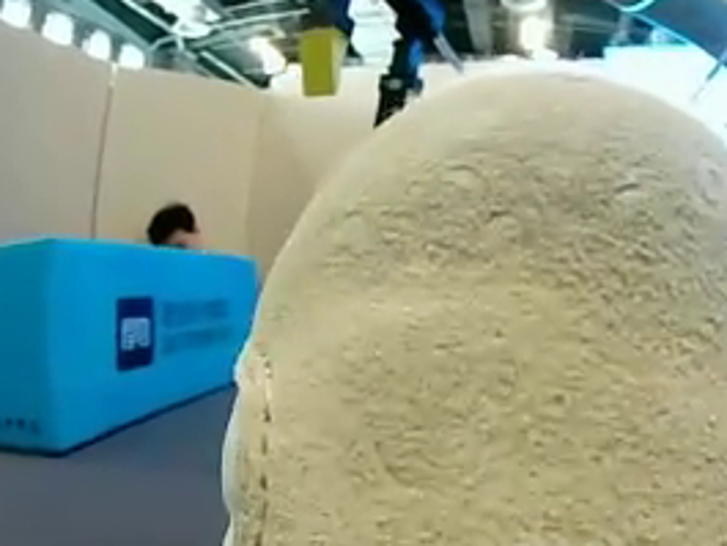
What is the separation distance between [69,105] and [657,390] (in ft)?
8.23

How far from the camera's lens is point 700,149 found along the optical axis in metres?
0.07

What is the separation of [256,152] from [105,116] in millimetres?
772

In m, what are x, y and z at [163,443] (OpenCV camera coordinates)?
(-0.144, 0.108, 0.377)

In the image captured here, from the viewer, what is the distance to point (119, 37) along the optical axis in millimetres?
5128

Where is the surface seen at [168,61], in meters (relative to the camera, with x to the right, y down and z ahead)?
(-2.083, -2.256, 5.553)

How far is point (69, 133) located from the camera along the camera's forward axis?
2.12 m

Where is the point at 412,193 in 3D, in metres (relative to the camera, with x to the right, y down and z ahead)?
(0.006, -0.010, 0.071)

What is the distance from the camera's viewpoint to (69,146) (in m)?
2.13

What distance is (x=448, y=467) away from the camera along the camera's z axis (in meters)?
0.06

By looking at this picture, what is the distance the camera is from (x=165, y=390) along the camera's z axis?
485 millimetres

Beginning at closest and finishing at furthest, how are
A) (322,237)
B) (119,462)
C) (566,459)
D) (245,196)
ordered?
(566,459) < (322,237) < (119,462) < (245,196)

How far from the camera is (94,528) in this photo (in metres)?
0.23

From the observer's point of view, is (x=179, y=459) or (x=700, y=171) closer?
(x=700, y=171)

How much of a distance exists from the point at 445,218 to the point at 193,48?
6.30 metres

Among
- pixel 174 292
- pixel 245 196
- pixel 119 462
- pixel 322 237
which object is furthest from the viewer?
pixel 245 196

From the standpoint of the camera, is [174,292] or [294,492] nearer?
[294,492]

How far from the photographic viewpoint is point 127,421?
1.392ft

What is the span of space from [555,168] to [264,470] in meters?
0.05

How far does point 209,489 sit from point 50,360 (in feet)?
0.49

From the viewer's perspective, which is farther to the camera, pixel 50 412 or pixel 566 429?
pixel 50 412

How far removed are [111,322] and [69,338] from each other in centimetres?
5.0

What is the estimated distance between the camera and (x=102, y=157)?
7.486ft
